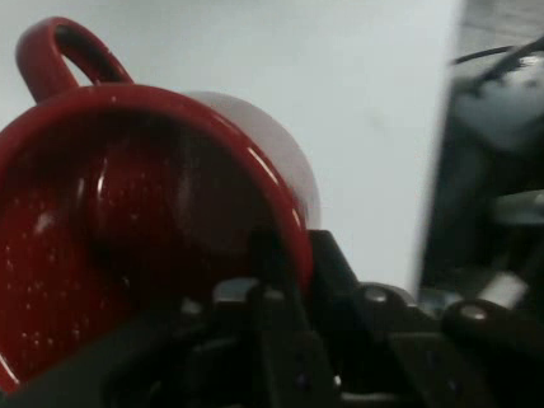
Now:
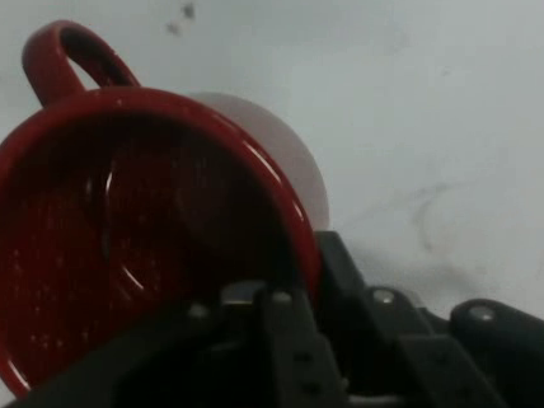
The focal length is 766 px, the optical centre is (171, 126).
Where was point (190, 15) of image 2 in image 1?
out of view
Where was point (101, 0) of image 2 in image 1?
out of view
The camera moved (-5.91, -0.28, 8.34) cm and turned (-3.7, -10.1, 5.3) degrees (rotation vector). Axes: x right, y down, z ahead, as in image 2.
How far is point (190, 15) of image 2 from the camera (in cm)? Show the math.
Same point in image 1: out of view, so can't triangulate
Estimated depth ~ 37.9 cm
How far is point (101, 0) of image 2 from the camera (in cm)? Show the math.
Same point in image 1: out of view, so can't triangulate
Estimated depth ~ 38.9 cm
